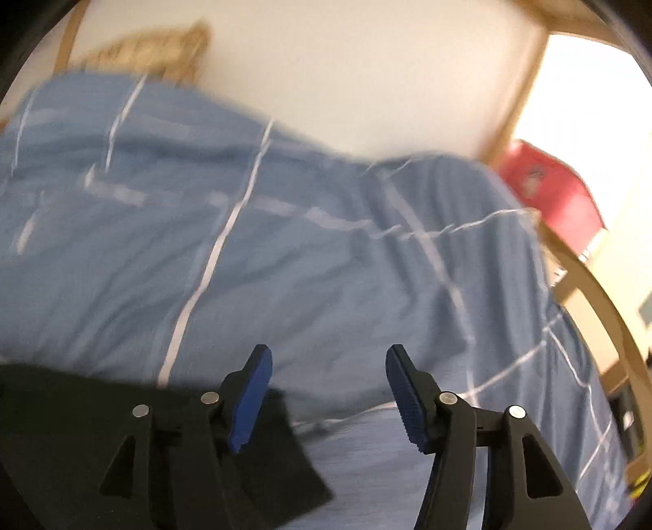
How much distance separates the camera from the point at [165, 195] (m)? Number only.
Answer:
0.298
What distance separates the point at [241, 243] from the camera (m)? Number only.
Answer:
0.273
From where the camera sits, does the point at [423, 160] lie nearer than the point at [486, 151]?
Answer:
Yes.
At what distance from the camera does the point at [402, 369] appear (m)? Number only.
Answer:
0.092
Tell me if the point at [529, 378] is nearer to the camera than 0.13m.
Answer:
No.
